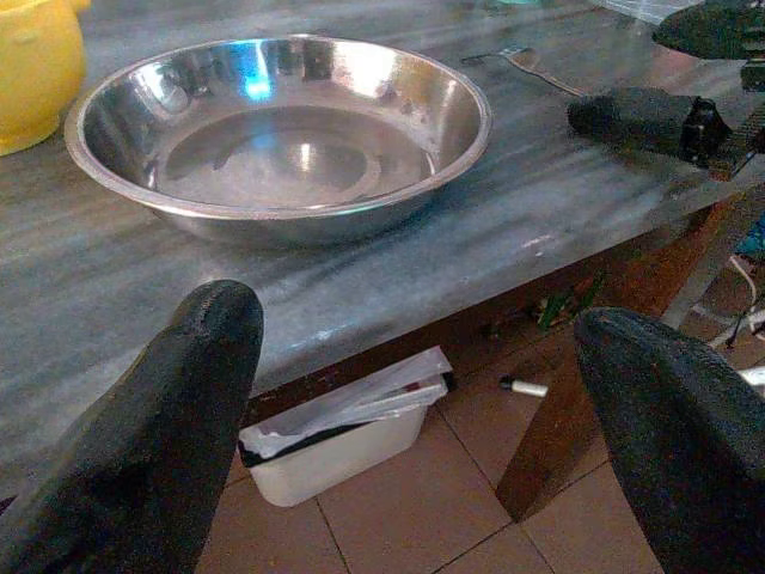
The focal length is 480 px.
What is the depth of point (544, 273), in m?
0.197
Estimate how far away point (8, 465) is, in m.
0.117
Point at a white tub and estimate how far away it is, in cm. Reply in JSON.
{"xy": [341, 440], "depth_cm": 67.4}
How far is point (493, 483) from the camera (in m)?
0.819
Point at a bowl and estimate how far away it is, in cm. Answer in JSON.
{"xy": [277, 126], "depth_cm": 23.7}
